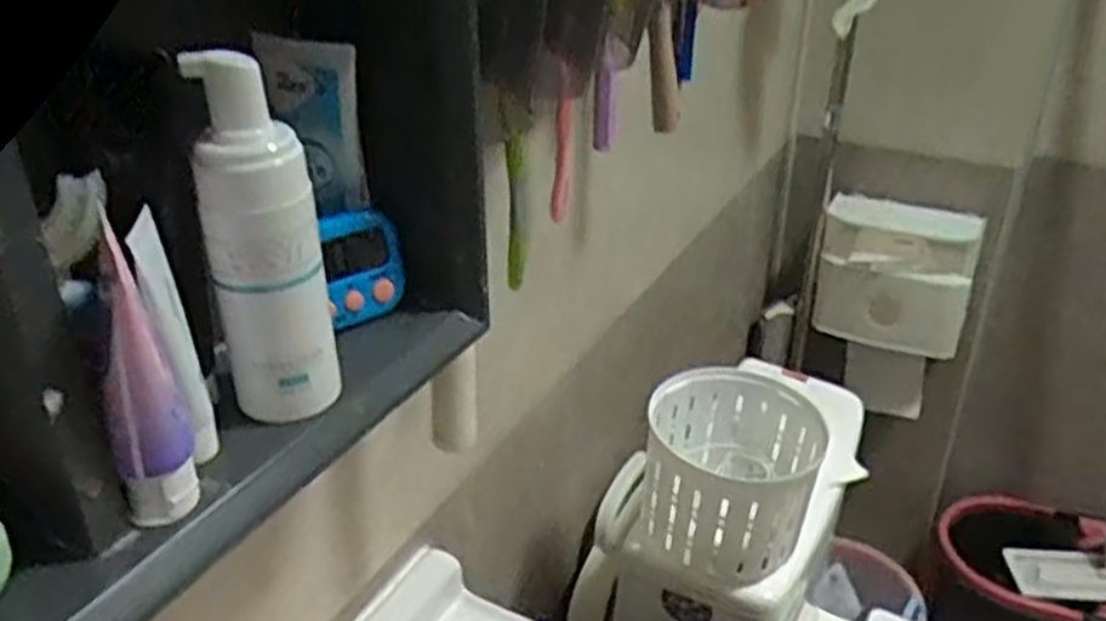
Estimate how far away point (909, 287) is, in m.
1.445
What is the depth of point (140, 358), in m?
0.349
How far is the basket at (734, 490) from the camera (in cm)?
87.6
